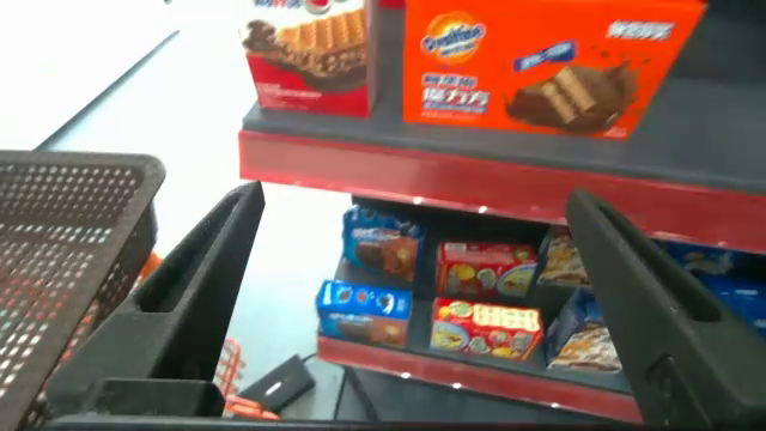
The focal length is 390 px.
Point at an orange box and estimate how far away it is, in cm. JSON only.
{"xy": [543, 66], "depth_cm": 26.5}
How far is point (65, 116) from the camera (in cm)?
209.4
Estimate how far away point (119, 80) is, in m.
2.307
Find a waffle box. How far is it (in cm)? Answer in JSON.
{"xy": [306, 37], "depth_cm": 28.0}
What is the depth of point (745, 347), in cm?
7.3
